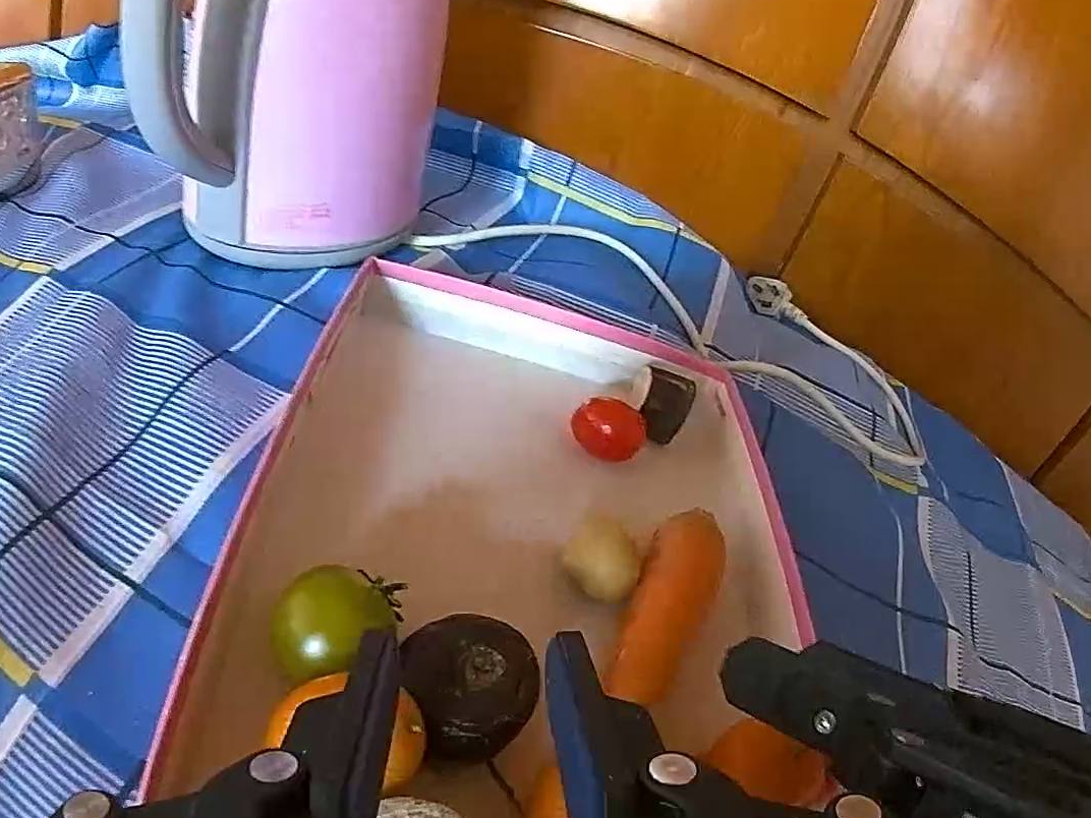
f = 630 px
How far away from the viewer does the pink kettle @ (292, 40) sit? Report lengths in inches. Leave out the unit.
8.6

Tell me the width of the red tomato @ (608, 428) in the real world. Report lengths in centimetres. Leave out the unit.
3.2

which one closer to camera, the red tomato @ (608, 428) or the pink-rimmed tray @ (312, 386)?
pink-rimmed tray

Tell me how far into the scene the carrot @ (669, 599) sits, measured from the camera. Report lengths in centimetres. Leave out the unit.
19.5

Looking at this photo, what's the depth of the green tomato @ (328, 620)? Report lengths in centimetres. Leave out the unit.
15.1

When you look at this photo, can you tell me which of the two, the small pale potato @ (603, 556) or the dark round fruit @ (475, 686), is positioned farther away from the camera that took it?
small pale potato

